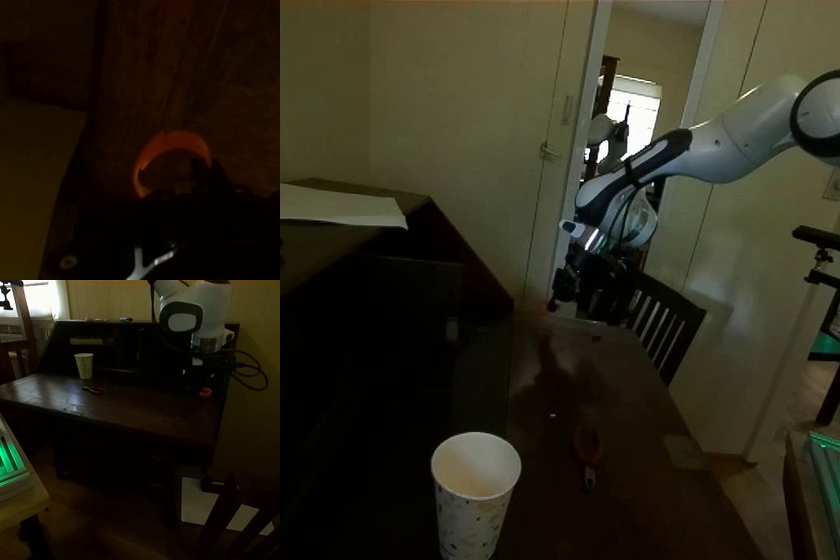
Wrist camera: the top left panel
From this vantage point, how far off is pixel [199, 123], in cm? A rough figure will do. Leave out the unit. 20
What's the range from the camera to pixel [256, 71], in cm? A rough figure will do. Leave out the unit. 17
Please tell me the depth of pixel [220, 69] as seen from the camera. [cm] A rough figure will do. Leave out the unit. 17
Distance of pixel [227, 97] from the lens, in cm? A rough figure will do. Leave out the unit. 18
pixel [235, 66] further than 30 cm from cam nope
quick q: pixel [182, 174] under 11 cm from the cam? nope
